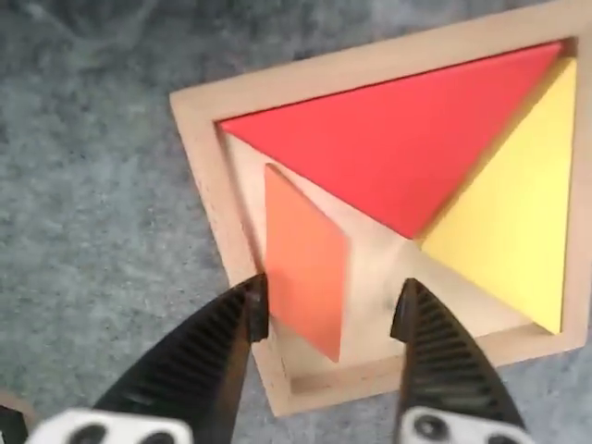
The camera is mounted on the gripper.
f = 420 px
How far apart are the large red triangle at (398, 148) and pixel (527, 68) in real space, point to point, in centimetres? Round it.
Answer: About 4 cm
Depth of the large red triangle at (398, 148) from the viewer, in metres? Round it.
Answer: About 0.13 m
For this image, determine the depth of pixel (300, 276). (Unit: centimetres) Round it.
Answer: About 14 cm
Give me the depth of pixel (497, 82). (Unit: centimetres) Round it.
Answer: About 12 cm
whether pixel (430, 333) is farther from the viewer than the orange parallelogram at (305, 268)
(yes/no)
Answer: No
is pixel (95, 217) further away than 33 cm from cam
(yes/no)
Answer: No
